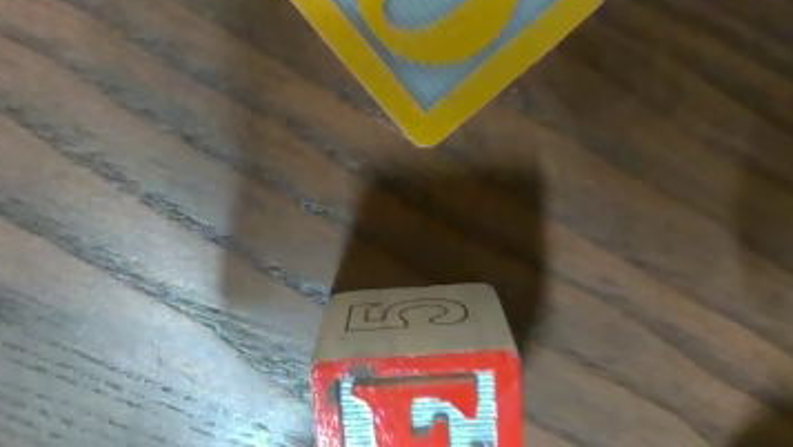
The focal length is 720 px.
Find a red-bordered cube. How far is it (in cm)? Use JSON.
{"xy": [416, 376], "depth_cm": 10.2}
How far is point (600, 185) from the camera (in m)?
0.12
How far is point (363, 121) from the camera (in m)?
0.12
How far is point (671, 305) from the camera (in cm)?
13.0
